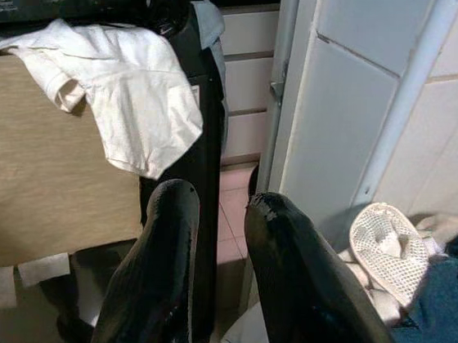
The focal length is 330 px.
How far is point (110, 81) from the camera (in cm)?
35.0
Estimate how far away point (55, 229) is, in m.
0.452
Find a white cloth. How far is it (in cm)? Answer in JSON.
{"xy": [129, 77], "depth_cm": 35.7}
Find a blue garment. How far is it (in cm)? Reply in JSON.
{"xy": [426, 336], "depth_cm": 20.0}
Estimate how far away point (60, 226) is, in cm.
45.1
